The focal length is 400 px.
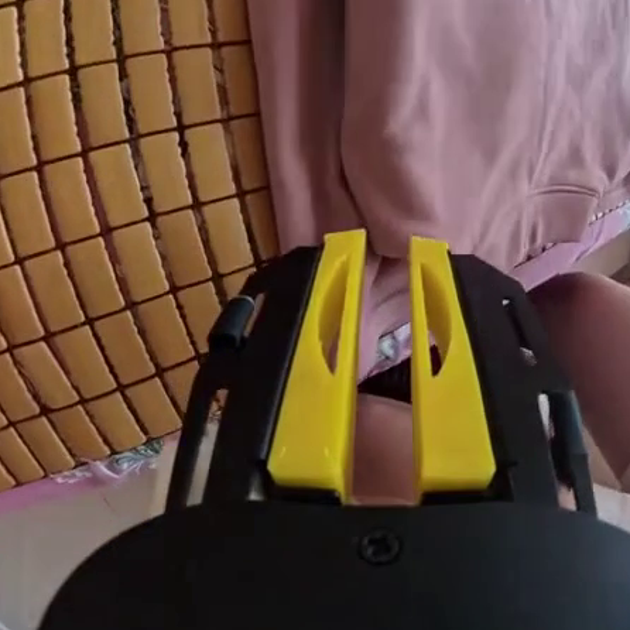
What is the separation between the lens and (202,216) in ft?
0.635

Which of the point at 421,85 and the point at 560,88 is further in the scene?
the point at 560,88

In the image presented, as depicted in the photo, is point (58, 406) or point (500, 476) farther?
point (58, 406)

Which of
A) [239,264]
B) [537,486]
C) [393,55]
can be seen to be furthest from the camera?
[239,264]

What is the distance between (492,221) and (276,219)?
5.83 inches

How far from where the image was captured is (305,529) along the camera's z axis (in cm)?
5.6

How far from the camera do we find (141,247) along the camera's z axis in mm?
186

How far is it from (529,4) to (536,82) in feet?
0.188

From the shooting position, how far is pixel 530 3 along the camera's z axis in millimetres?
184

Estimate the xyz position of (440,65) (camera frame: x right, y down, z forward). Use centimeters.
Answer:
(6.3, -13.2, 17.6)

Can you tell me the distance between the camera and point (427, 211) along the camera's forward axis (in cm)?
20.3

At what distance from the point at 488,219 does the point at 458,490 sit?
223mm

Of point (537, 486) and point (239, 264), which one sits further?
point (239, 264)

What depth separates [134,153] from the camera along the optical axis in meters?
0.169

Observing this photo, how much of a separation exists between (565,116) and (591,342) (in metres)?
0.249

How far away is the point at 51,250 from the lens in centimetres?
16.8

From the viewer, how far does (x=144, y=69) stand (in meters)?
0.156

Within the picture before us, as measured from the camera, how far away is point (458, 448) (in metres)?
0.067

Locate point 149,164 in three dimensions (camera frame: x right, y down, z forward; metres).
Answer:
(-0.081, -0.067, 0.174)

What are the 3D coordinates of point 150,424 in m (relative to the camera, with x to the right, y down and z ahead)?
(-0.093, 0.063, 0.217)

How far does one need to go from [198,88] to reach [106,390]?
6.25 inches

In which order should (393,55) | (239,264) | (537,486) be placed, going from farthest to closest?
(239,264) > (393,55) > (537,486)

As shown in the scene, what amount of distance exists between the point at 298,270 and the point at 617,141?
40.0 cm
